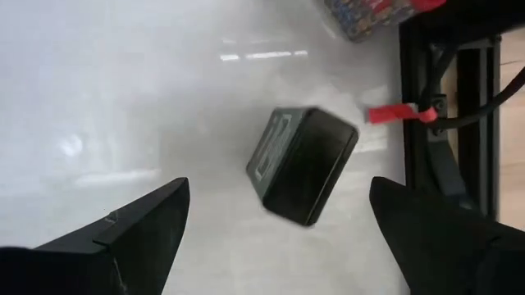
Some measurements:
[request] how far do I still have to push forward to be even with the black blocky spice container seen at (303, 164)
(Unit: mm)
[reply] about 33 millimetres
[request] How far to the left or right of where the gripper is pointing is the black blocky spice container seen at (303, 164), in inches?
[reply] 0.4 inches right
